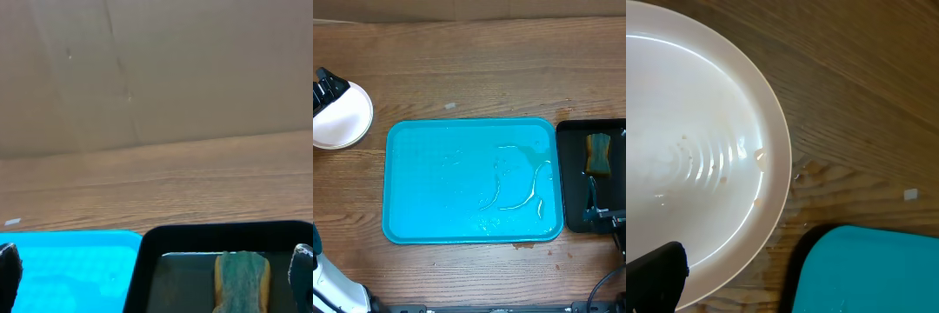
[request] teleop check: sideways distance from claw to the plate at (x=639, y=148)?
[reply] 12.0 centimetres left
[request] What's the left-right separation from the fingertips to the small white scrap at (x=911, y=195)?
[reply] 11.1 centimetres right
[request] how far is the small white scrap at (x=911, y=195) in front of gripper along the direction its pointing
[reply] 22.7 centimetres
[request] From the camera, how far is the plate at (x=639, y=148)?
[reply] 18.5 centimetres
